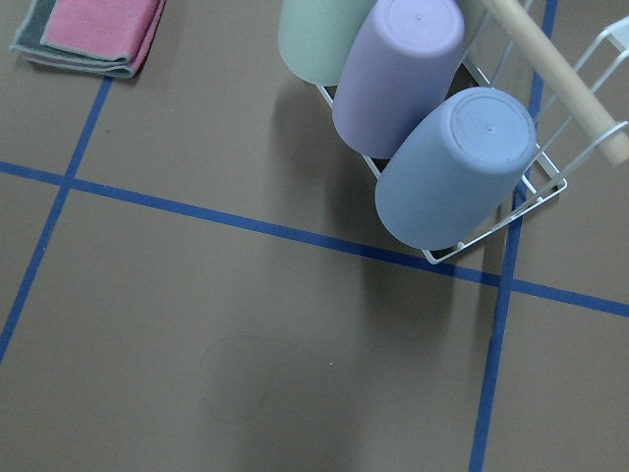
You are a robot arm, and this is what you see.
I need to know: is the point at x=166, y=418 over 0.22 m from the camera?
yes
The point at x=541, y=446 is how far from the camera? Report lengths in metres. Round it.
0.35 m
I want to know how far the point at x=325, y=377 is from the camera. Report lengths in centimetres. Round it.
37 cm
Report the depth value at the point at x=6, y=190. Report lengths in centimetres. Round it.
42 cm
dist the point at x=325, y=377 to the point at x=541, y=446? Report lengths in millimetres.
173 mm
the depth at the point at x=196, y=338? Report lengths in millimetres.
381 mm
